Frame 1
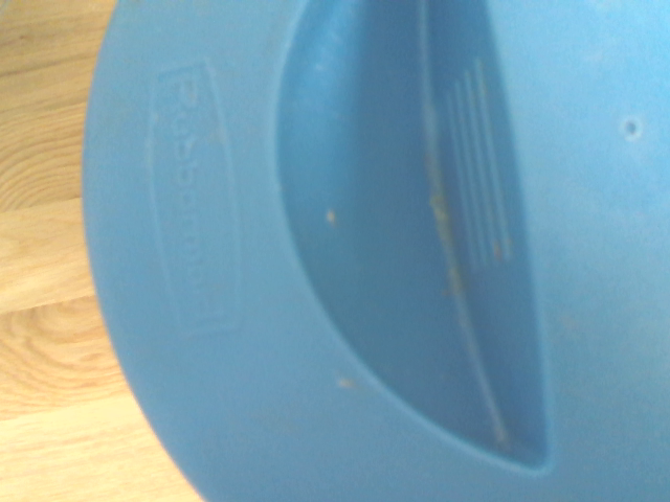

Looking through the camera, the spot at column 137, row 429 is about 30.8 cm away.
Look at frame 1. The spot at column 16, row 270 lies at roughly 31.9 cm from the camera.
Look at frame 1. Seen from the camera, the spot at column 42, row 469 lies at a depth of 30.3 cm.
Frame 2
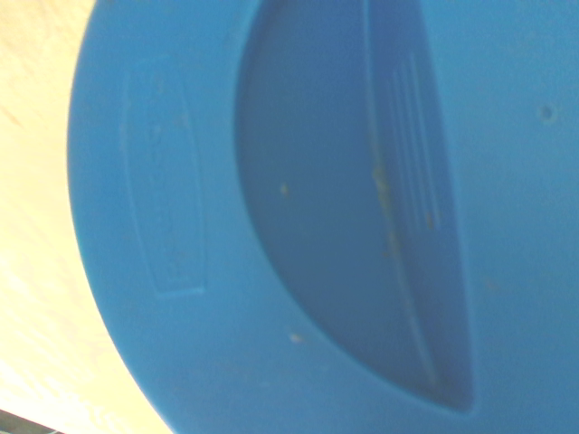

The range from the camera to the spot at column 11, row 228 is 35.3 cm.
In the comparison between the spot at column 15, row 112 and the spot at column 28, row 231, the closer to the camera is the spot at column 15, row 112.
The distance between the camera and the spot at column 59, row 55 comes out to 28.2 cm.
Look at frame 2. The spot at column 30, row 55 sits 27.9 cm from the camera.
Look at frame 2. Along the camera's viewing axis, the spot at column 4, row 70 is 27.9 cm out.
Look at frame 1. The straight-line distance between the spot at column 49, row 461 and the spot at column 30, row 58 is 20.7 cm.
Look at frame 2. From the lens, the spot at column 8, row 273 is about 38.0 cm away.
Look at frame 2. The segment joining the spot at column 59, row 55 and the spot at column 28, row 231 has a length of 13.1 cm.
